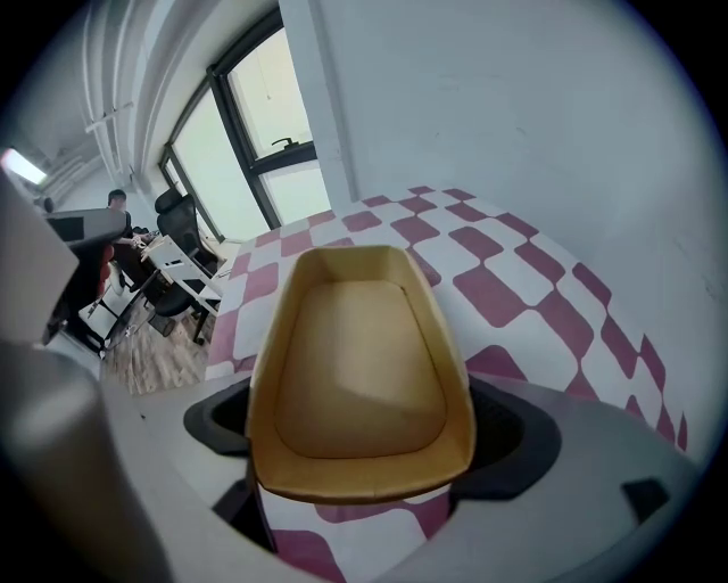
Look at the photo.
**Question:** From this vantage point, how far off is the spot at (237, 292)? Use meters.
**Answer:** 0.257 m

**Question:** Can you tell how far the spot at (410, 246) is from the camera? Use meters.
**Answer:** 0.260 m

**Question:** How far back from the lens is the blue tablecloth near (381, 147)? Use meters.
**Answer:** no blue tablecloth visible

